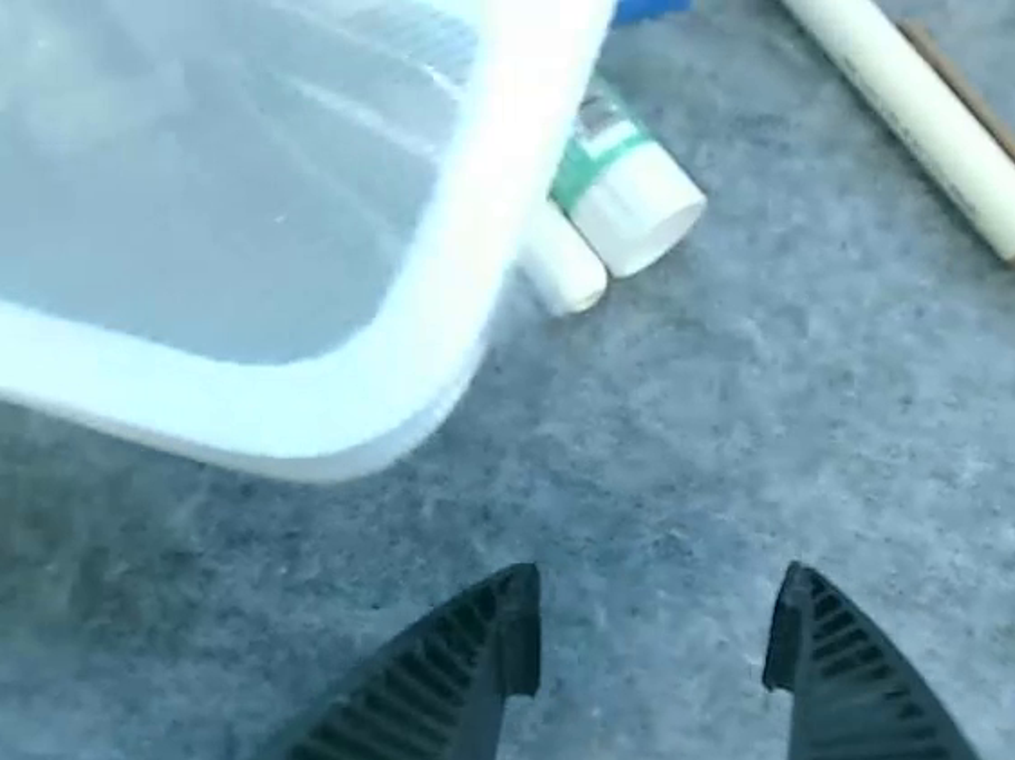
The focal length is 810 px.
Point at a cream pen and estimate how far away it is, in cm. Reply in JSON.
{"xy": [938, 138], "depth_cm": 14.1}
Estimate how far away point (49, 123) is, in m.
0.14
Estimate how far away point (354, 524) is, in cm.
13.4
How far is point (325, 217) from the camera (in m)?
0.14
